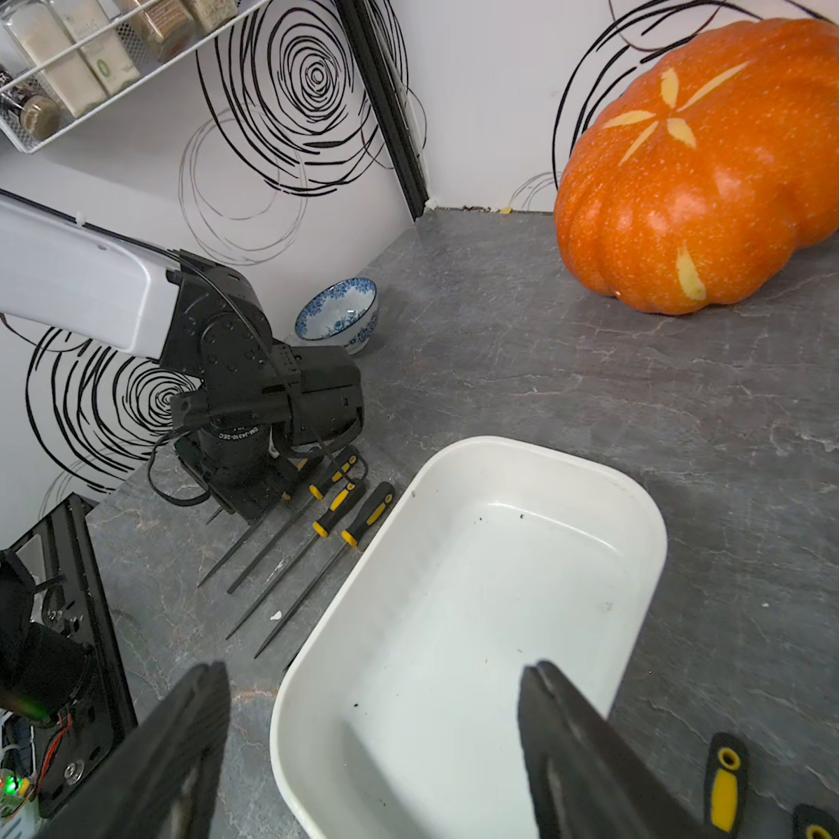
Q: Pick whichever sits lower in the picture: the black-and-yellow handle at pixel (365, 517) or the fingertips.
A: The fingertips are lower in the picture.
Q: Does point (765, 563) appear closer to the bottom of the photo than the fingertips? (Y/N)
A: N.
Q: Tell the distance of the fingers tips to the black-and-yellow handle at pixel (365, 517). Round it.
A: Around 32 centimetres, I'd say.
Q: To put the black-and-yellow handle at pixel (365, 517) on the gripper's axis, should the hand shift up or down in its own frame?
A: You'd move down.
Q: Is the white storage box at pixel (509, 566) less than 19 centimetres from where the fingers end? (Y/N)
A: N
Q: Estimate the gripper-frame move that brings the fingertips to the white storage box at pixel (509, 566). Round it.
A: You'd move 10 centimetres right, 15 centimetres down and 20 centimetres forward.
